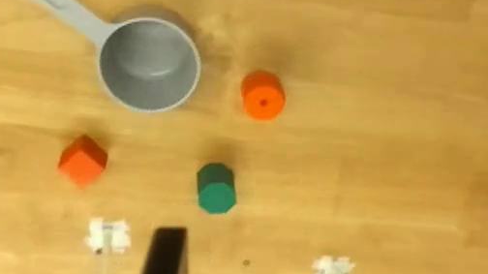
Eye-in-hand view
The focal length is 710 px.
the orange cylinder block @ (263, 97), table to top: 42mm
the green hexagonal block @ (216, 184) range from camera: 684mm
